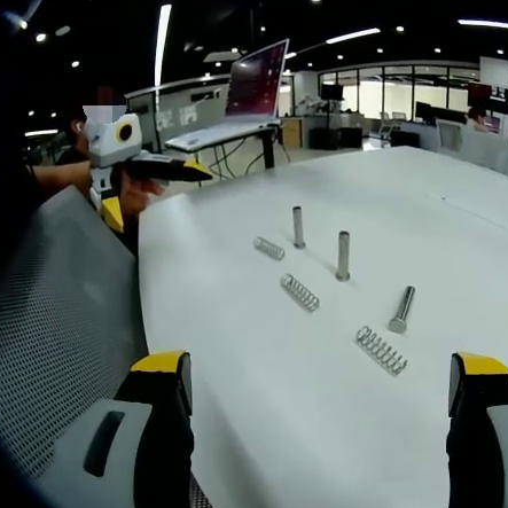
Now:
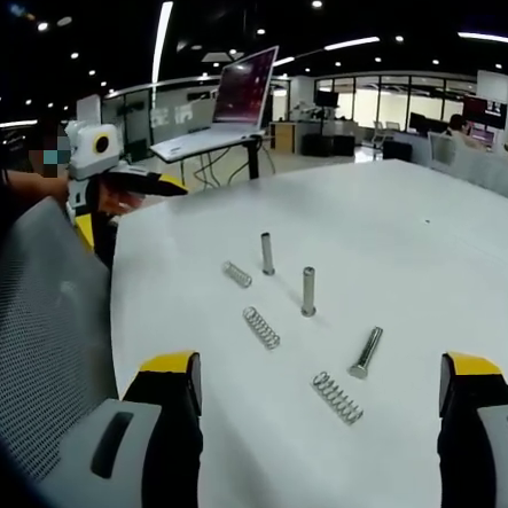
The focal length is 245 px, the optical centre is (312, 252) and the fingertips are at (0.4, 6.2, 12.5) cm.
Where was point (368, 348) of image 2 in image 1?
[404, 304]
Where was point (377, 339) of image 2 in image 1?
[410, 297]
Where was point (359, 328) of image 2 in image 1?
[393, 287]
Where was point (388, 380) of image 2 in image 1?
[425, 333]
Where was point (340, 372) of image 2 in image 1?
[379, 327]
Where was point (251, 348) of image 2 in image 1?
[291, 311]
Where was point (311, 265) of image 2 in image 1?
[345, 230]
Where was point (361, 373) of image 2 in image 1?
[400, 326]
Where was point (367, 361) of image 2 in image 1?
[404, 316]
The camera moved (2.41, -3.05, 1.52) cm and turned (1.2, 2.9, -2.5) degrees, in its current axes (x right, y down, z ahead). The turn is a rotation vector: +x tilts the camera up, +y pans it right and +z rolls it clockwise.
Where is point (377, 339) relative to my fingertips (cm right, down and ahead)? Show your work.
In image 1: (410, 297)
Lens distortion: too large to triangulate
Estimated depth ≈ 22.5 cm
Right of the camera ≈ 6.4 cm
Down from the camera ≈ 8.6 cm
Offset = (right, down, depth) - fingertips = (6.4, 8.6, 22.5) - (0.4, 6.2, 12.5) = (6.0, 2.4, 10.0) cm
Between the fingers? no
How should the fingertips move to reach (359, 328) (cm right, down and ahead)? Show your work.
In image 1: (393, 287)
Lens distortion: small
Without the rotation = (393, 287) rotated by (-1.2, -2.9, 2.5) degrees = (378, 295)
Shift in y = 295 - 328 = -33 px
Pixels from centre = 295 - 252 = 43 px
Depth = (focal length · move down - pixels from centre · move ahead) / shift = (245 · (-3.05) - 43 · 1.52) / (-33) = (-747.25 - 65.36) / (-33) = -812.61 / (-33) = 24.6 cm
Right of the camera ≈ 5.0 cm
Down from the camera ≈ 8.0 cm
Offset = (right, down, depth) - fingertips = (5.0, 8.0, 24.6) - (0.4, 6.2, 12.5) = (4.6, 1.8, 12.1) cm
Between the fingers? no
